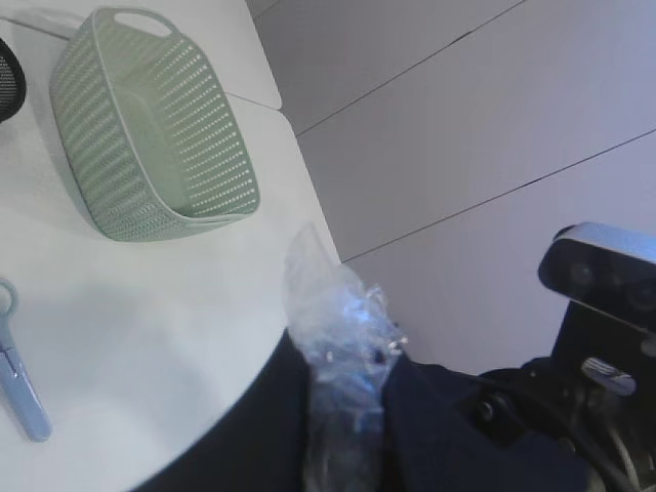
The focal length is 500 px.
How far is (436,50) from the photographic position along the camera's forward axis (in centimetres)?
127.0

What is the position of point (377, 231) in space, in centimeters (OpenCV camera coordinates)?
(13.6, 0.3, 139.8)

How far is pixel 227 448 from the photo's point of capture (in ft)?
0.233

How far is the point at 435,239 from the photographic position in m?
1.311

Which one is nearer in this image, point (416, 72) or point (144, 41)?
point (144, 41)

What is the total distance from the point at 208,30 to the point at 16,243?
49.2cm

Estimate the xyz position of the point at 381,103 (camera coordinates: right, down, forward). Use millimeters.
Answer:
(143, -343, 1361)

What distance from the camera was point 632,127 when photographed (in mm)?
1072

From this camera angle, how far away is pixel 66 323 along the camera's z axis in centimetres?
39.4

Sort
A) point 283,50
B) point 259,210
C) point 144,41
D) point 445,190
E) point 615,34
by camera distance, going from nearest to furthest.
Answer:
1. point 144,41
2. point 259,210
3. point 615,34
4. point 445,190
5. point 283,50

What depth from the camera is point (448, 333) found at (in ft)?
4.267

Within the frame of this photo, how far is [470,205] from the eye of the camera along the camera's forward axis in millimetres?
1260

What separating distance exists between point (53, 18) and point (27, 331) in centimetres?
32.5

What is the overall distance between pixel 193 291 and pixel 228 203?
101mm

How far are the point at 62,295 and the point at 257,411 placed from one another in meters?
0.375

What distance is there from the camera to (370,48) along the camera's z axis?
53.43 inches

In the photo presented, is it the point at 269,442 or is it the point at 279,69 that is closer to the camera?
the point at 269,442
